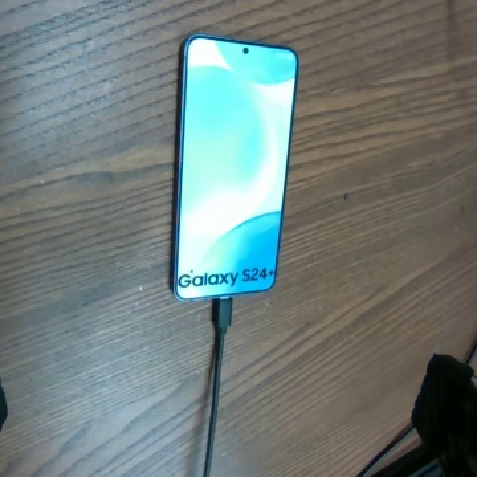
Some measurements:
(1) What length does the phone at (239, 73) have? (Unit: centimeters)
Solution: 15.6 cm.
